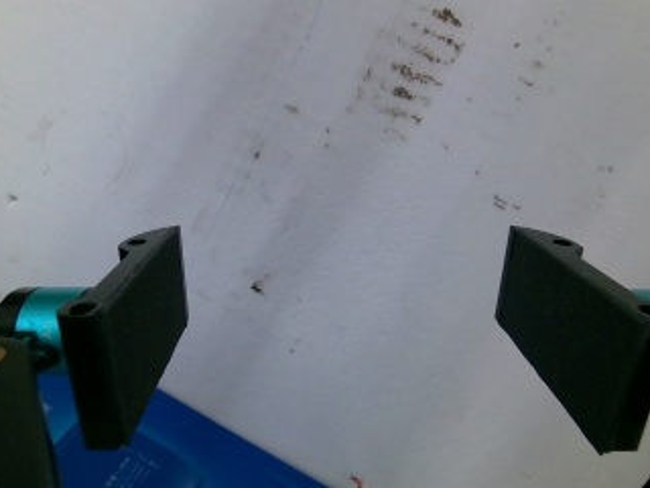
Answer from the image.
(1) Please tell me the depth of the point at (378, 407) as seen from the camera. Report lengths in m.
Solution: Estimated at 0.264 metres.
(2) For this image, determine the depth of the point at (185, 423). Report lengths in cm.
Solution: Depth: 25.4 centimetres.
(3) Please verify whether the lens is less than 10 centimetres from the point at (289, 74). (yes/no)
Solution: No
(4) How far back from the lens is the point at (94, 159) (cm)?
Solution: Close to 24.8 centimetres.
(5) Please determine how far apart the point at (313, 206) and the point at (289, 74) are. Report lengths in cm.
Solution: About 7.3 centimetres.
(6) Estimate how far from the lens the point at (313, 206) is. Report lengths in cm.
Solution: Maybe 24.9 centimetres.
